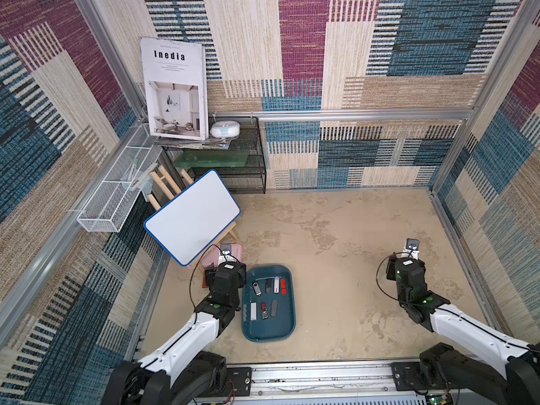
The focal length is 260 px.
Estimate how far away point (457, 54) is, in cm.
82.6
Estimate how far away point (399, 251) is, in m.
1.03
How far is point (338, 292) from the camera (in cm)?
95.1
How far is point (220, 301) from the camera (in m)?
0.67
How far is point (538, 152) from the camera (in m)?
0.72
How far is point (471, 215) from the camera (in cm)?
102.2
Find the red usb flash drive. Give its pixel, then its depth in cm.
(284, 290), 91.0 cm
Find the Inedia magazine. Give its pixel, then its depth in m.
(175, 78), 0.777 m
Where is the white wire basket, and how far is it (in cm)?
(105, 212), 70.9 cm
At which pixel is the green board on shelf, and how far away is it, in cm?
(188, 158), 101.2 cm
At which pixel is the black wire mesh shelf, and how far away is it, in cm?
(241, 169), 117.1 cm
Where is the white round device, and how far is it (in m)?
(222, 128), 0.884 m
